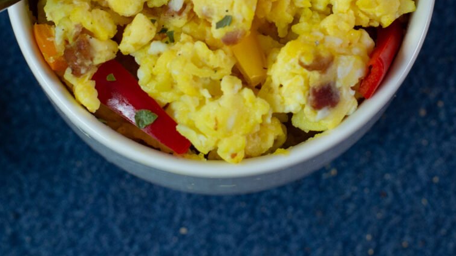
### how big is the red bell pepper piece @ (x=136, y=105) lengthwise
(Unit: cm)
approximately 2.8 centimetres

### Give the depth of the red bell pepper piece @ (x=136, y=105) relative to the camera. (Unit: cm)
approximately 31.2 centimetres

